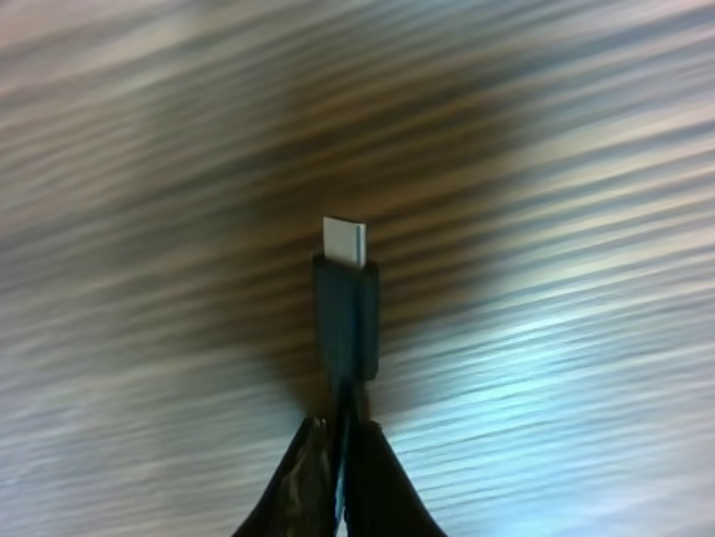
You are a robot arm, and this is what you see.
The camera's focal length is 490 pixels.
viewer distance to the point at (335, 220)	8.1 centimeters
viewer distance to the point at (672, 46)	7.3 centimeters
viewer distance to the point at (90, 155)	8.2 centimeters
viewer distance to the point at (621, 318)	9.0 centimeters
